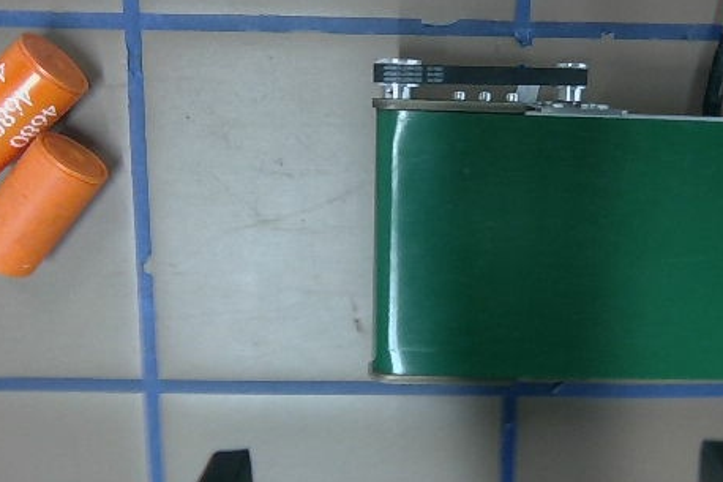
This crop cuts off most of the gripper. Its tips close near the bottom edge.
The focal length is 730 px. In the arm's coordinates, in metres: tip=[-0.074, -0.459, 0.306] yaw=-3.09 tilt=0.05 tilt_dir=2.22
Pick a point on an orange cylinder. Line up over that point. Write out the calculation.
Orange cylinder: pixel (24, 92)
Spot straight below the gripper: (428, 238)
Gap right in the image: about -0.227 m
Gap up in the image: about 0.082 m
Image right, in the arm's axes = (cos(yaw), sin(yaw)) = (cos(-3.09), sin(-3.09)) = (-0.999, -0.052)
Image up, in the arm's axes = (-sin(yaw), cos(yaw)) = (0.052, -0.999)
Move = gap right * image right + gap up * image up = -0.227 * (-0.999, -0.052) + 0.082 * (0.052, -0.999) = (0.231, -0.070) m
New position = tip + move = (-0.074, -0.459) + (0.231, -0.070) = (0.157, -0.529) m
Distance to move = sqrt(0.231^2 + (-0.070)^2) = 0.241 m
Already lined up (within 0.02 m)? 0.241 >= 0.02, so no
